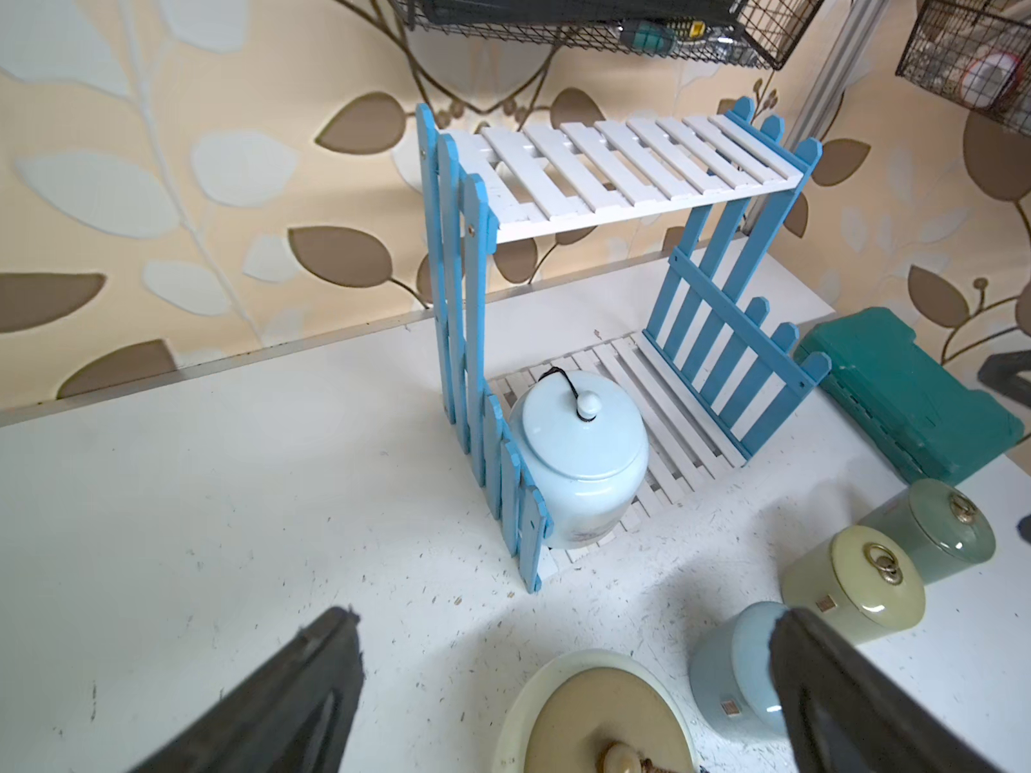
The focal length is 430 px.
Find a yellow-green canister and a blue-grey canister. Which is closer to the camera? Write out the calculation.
Yellow-green canister: pixel (857, 581), depth ≈ 35.2 cm
Blue-grey canister: pixel (732, 683), depth ≈ 30.2 cm
Depths: 30.2 < 35.2
Closer: blue-grey canister
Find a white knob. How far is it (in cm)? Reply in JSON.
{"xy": [586, 404], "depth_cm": 32.6}
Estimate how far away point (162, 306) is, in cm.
42.2
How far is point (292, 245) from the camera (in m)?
0.449
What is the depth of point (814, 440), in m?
0.555
